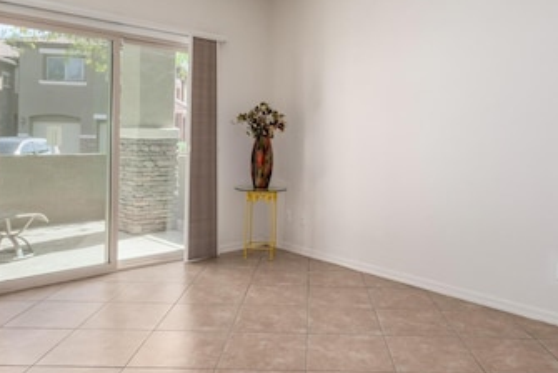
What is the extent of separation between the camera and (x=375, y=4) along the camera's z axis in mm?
4025

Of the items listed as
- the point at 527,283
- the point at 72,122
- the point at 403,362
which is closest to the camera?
the point at 403,362

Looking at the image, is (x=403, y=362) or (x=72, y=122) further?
(x=72, y=122)

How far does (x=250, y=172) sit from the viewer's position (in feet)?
16.3

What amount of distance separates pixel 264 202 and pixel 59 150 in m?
2.06

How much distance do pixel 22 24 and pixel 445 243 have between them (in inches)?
142

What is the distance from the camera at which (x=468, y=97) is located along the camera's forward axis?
347cm

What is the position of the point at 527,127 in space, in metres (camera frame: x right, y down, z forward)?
(1.73, -0.41, 3.18)

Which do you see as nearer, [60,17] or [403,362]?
[403,362]

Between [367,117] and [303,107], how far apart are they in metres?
0.82

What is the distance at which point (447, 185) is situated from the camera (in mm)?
3672

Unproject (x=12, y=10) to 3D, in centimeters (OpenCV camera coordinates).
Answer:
(-191, -128, 347)

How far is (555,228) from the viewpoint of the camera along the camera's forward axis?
10.2 ft

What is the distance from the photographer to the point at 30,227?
152 inches

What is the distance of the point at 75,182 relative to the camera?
4018 mm

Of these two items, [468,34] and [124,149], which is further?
[124,149]

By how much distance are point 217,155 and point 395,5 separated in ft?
7.22

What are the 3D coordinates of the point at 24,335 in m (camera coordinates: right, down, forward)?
(-1.48, 0.85, 3.04)

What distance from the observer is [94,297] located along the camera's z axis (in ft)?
12.2

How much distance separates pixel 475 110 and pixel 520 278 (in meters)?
1.23

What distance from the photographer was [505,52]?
3.24m

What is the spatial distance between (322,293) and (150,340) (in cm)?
135

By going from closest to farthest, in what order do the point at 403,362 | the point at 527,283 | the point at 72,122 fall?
the point at 403,362 → the point at 527,283 → the point at 72,122
